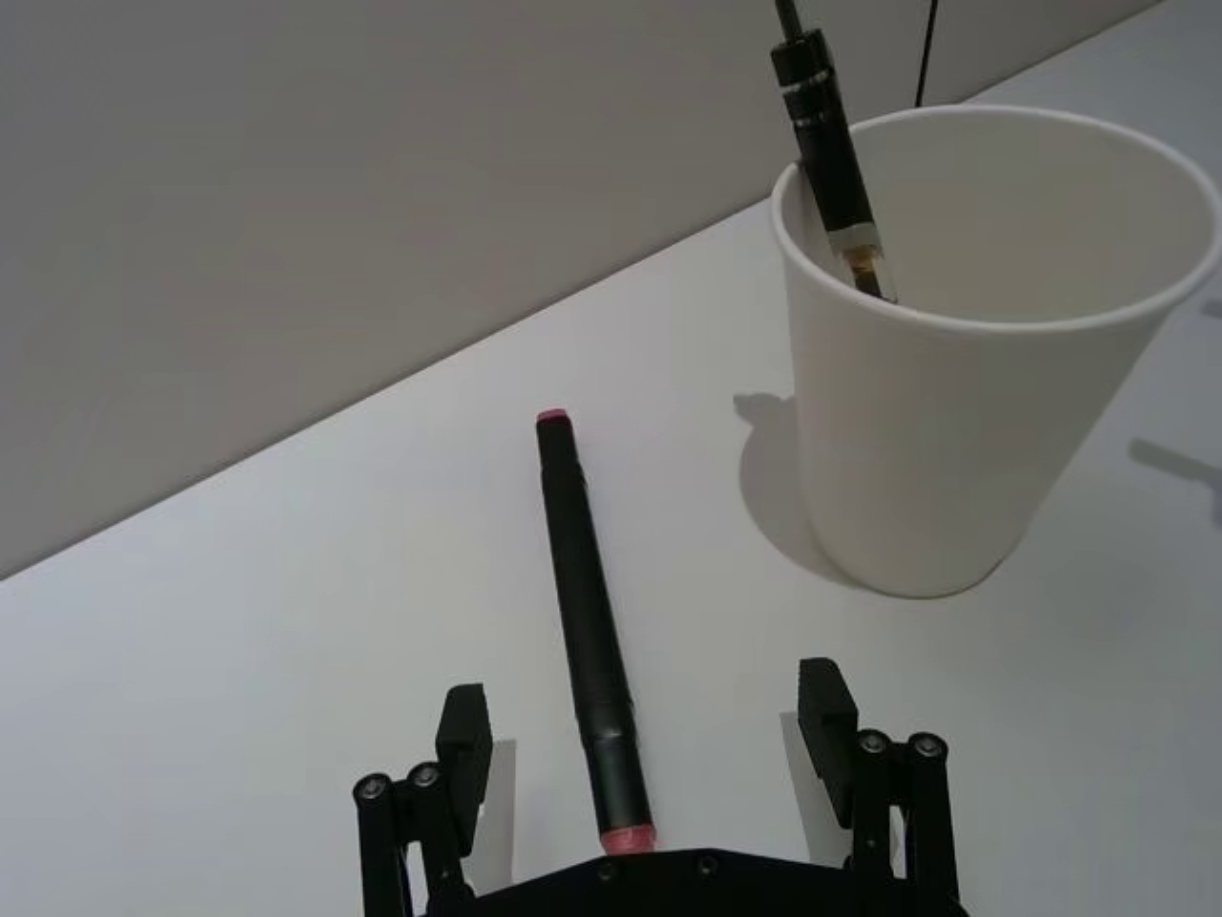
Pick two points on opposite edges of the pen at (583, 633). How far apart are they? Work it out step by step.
Actual span ≈ 1.4 cm
Edge pixels: (564, 637), (612, 628)
Apparent span = sqrt((612 - 564)^2 + (637 - 628)^2) = 49 px
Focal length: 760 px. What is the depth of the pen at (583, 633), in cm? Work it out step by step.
Depth = focal length * actual span / apparent span = 760 * 1.4 / 49 = 21.7 cm
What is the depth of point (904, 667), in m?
0.207
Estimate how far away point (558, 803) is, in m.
0.196
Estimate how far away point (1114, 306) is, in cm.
17.0
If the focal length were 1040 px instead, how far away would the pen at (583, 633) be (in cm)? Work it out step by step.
Depth = focal length * actual span / apparent span = 1040 * 1.4 / 49 = 29.7 cm
